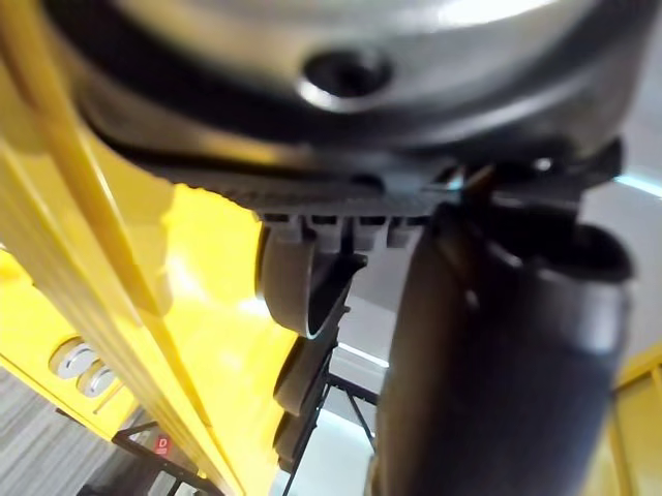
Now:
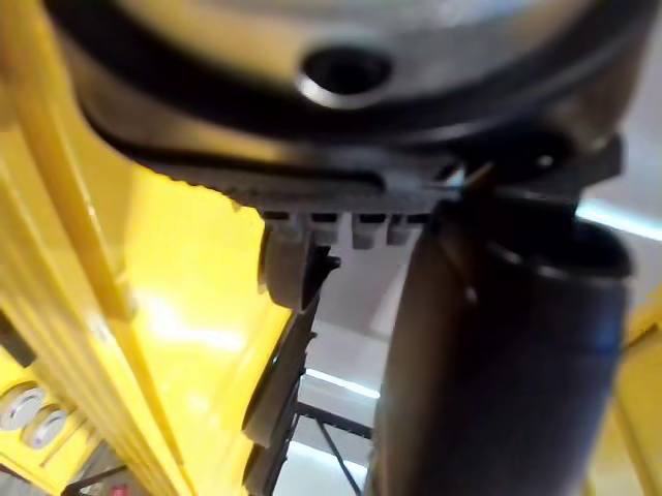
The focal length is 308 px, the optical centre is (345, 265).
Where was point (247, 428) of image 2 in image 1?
[278, 395]
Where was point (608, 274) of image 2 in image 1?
on the gripper
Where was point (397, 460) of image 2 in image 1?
on the gripper
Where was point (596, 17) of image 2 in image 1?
on the gripper
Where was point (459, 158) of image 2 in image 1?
on the gripper
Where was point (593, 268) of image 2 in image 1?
on the gripper
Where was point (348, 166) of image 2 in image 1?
on the gripper
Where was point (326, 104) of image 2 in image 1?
moved
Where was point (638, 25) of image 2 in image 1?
on the gripper
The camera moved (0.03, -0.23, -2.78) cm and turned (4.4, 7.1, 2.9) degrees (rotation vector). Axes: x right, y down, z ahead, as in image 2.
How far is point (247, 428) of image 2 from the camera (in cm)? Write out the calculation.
In image 1: (278, 395)
Lens distortion: small
Corrected for the turn = (278, 395) rotated by (-4.4, -7.1, -2.9) degrees = (241, 434)
Parallax in x = 241 - 247 = -6 px, too small to triangulate
Depth by eye ≈ 45.6 cm
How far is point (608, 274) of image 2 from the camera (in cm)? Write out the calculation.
In image 1: it moves with the camera, so can't triangulate
Depth by eye ≈ 4.1 cm
